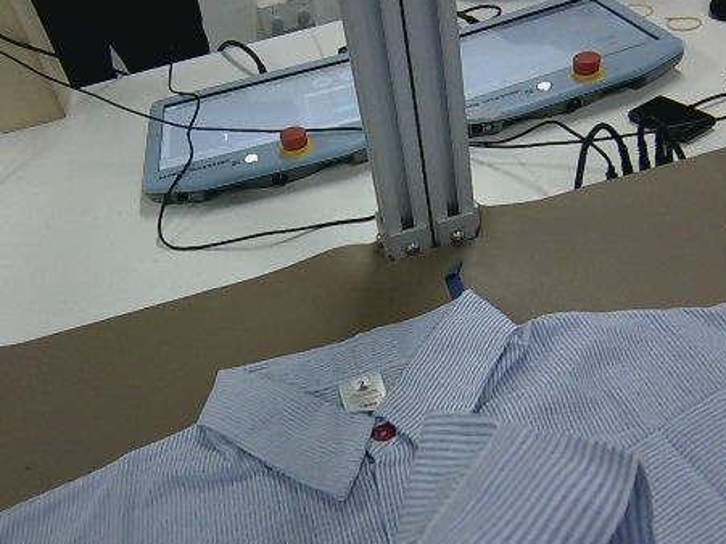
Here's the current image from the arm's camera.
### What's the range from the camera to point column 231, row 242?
approx. 75.4 centimeters

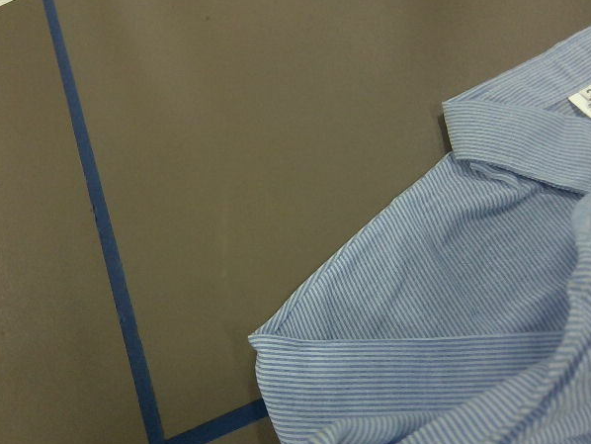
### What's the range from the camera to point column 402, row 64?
approx. 32.1 centimeters

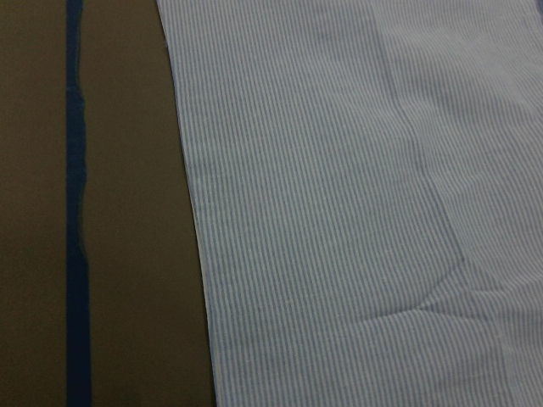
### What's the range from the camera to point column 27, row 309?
approx. 17.9 centimeters

